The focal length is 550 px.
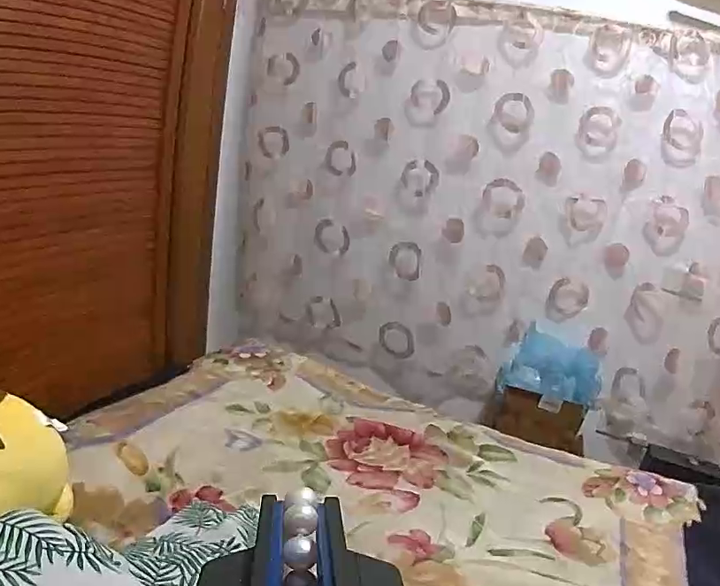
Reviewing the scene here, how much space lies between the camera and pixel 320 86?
6.948 ft

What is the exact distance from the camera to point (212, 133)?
84.14 inches

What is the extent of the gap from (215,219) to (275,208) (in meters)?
0.27

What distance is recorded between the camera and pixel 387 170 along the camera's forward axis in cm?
208.3

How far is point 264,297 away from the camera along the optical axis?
7.803 ft

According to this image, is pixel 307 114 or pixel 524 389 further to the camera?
pixel 307 114

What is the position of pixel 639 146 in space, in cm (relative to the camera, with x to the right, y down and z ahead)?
(100.3, -55.5, 173.4)

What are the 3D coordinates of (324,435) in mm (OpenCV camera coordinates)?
(-81, 326, 1227)

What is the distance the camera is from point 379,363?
7.298ft

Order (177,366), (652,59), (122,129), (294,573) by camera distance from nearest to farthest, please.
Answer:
1. (294,573)
2. (122,129)
3. (177,366)
4. (652,59)

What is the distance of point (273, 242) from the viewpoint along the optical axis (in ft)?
7.58

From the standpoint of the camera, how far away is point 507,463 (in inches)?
47.54

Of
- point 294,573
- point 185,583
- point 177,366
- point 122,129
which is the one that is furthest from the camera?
point 177,366

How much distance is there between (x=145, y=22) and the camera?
43.02 inches

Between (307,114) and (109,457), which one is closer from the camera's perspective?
(109,457)

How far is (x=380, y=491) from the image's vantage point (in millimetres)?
1043

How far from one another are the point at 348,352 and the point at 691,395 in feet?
4.58

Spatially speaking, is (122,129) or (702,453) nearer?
(122,129)

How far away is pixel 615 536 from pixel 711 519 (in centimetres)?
31.9

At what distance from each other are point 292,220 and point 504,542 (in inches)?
64.38

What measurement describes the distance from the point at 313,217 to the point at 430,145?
22.19 inches

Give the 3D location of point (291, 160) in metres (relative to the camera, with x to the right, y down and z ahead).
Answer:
(-0.273, -0.554, 2.213)

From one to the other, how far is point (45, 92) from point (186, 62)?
43.0 cm
